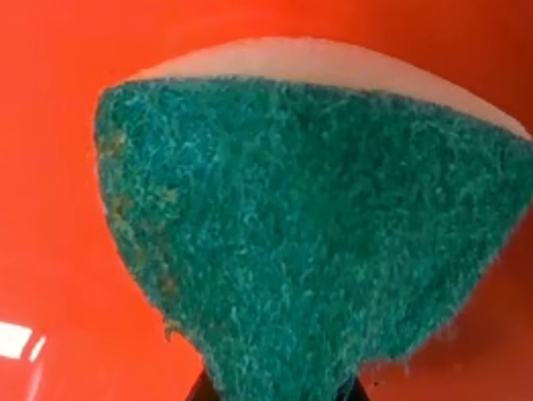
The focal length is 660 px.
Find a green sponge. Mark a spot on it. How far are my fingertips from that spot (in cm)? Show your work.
Where the fingertips would meet: pixel (276, 378), depth ≈ 9.5 cm
Green sponge: pixel (312, 224), depth ≈ 7.0 cm
Forward = object depth - fingertip depth = 7.0 - 9.5 = -2.5 cm
Right of the fingertips ≈ 0.4 cm
Down from the fingertips ≈ -2.5 cm
Straight-line distance = sqrt(forward^2 + right^2 + down^2) = sqrt((-2.5)^2 + 0.4^2 + (-2.5)^2) = 3.6 cm
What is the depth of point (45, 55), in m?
0.121
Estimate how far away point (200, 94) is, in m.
0.072
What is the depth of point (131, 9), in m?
0.120
